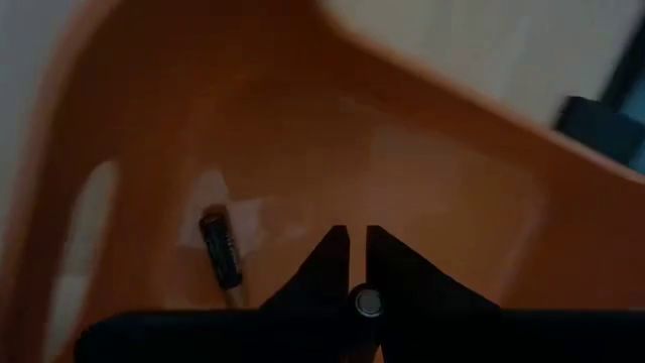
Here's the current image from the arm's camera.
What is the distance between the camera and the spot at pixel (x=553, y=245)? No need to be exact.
16 centimetres

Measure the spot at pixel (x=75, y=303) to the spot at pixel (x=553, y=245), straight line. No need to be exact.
22 centimetres

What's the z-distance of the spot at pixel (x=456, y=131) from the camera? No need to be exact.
15 centimetres

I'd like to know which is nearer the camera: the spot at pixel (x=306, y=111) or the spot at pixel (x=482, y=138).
the spot at pixel (x=306, y=111)

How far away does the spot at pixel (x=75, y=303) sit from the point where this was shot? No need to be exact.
13 centimetres

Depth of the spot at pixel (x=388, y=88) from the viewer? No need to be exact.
14 centimetres

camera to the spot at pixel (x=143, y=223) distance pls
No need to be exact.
13 centimetres

